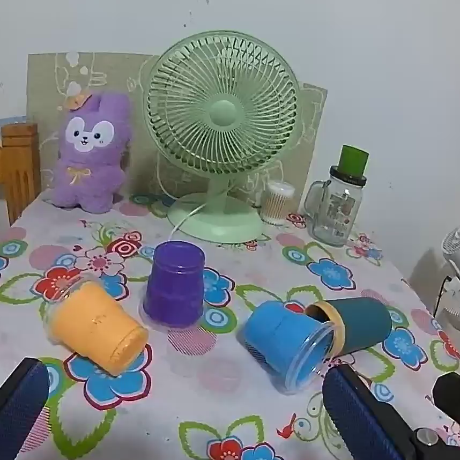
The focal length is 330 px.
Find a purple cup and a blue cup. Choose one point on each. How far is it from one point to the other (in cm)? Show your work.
Purple cup: pixel (172, 302), depth ≈ 33.7 cm
Blue cup: pixel (294, 343), depth ≈ 27.8 cm
Offset across the image ≈ 11.5 cm
Depth offset = 33.7 - 27.8 = 5.9 cm
Total distance = √(offset across the image² + depth offset²) = √(11.5² + 5.9²) = 12.9 cm
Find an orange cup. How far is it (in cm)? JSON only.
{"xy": [83, 319], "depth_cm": 27.7}
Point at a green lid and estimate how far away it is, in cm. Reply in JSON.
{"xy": [354, 159], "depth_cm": 50.6}
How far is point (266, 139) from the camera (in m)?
0.415
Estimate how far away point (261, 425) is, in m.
0.267
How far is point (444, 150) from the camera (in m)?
0.608
